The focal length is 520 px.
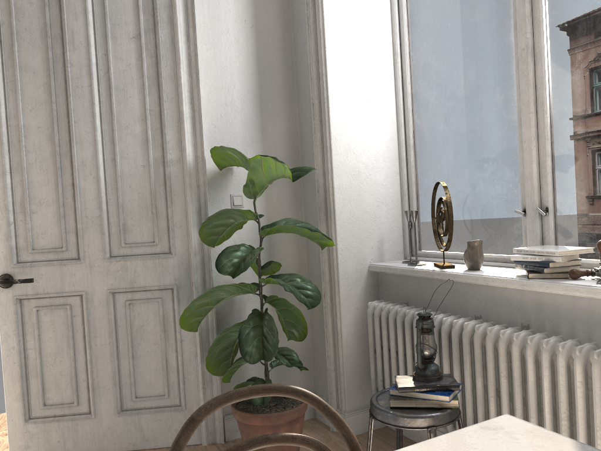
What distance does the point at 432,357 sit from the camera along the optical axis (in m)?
1.97

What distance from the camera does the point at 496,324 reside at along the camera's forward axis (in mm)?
2259

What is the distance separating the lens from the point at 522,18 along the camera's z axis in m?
2.26

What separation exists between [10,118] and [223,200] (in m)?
1.21

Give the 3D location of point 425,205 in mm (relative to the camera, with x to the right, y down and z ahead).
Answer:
(710, -137, 2962)

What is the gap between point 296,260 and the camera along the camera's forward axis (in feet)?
10.4

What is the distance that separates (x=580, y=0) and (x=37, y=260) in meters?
2.86

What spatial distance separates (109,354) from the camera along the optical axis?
2849 millimetres

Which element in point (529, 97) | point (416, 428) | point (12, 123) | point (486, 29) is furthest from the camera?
point (12, 123)

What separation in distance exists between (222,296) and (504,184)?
4.86 feet

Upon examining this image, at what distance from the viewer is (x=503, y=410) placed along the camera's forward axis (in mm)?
2023

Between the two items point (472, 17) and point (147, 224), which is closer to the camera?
point (472, 17)

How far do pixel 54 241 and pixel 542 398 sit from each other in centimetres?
248

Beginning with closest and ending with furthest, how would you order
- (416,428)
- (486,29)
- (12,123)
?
(416,428) → (486,29) → (12,123)

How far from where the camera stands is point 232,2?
117 inches

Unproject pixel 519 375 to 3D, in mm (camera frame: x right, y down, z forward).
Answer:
(823, 546, 1954)

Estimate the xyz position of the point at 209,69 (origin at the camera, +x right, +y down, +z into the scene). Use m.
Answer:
(-0.51, -0.90, 2.91)

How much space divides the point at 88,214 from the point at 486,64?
86.3 inches

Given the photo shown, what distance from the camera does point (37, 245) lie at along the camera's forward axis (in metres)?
2.82

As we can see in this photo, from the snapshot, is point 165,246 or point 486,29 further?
point 165,246

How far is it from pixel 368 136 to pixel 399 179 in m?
0.33

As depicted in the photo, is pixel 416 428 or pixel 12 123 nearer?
pixel 416 428

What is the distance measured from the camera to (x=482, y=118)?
2.55m
